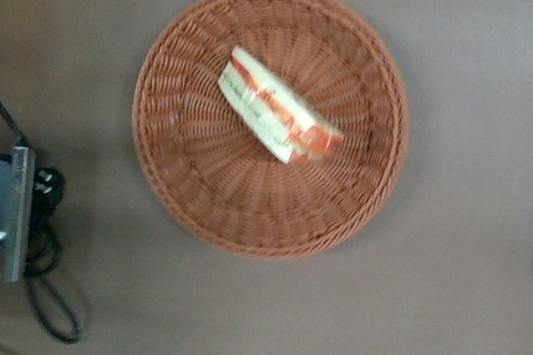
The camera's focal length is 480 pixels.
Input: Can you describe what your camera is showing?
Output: A round reddish-brown wicker basket holding a wrapped sandwich-like item sits on a plain grey-brown surface, with a black cable and part of a metallic object at the left edge.
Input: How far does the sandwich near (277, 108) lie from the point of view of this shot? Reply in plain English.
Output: Looks like 459 millimeters.
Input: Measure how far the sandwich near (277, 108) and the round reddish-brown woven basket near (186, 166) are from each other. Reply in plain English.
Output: approx 162 millimeters
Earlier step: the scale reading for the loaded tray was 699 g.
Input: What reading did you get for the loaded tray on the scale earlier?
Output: The scale reading for the loaded tray was 699 g.
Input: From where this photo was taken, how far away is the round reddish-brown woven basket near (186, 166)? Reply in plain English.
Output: About 558 millimeters from the camera.
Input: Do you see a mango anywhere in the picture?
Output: No, there is no mango.
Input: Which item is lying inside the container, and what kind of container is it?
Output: A wrapped sandwich-like item is lying in the round wicker basket.
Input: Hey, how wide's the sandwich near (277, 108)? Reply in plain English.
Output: Close to 55 millimeters.
